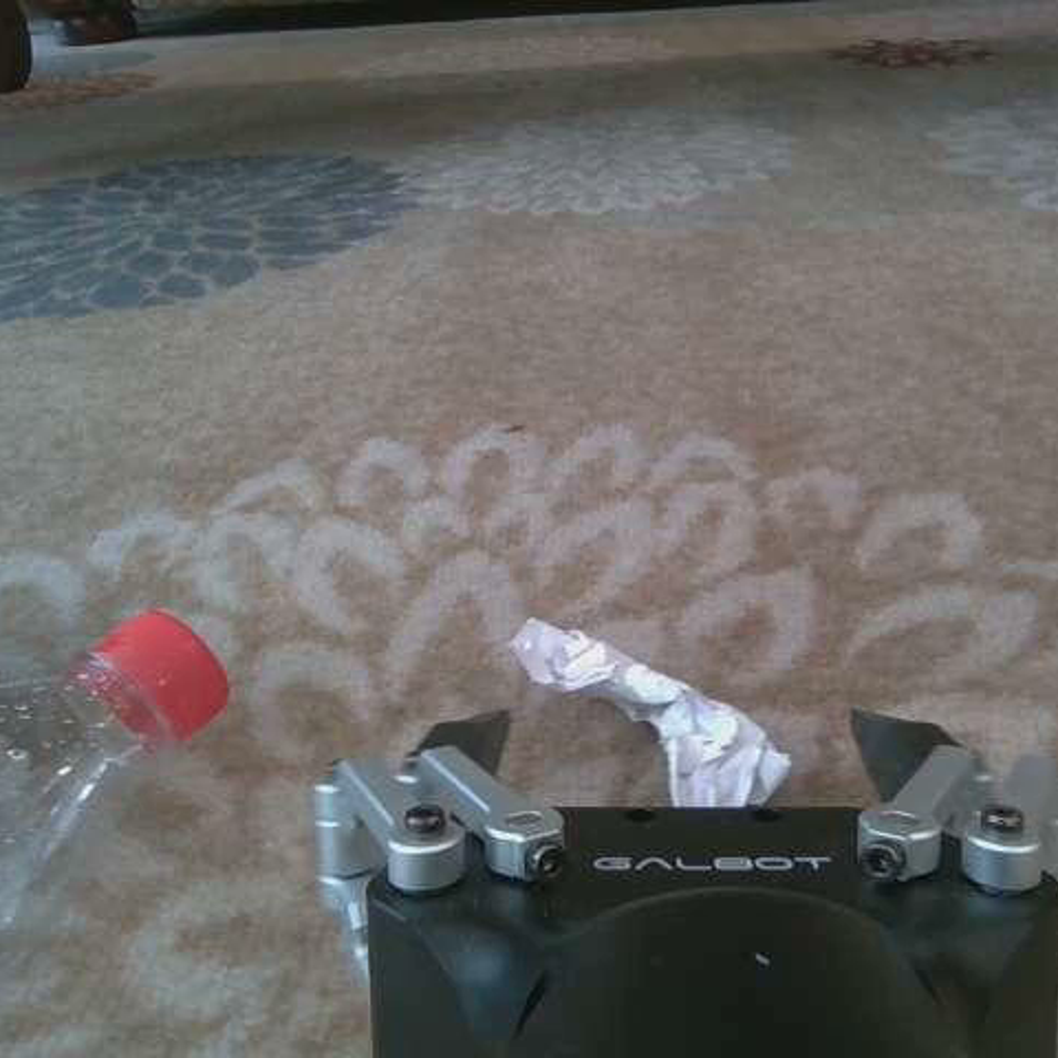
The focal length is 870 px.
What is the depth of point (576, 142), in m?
0.757
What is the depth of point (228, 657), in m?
0.262
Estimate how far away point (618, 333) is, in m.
0.434
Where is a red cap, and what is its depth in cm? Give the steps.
Location: (153, 649)
Edges: (125, 622), (213, 715)
Apparent size = sqrt((213 - 125)**2 + (715 - 622)**2) = 128 px
Actual size ~ 3.1 cm
Depth = focal length * actual size / apparent size = 870 * 3.1 / 128 = 21.1 cm
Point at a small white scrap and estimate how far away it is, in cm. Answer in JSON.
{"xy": [726, 761], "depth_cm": 20.6}
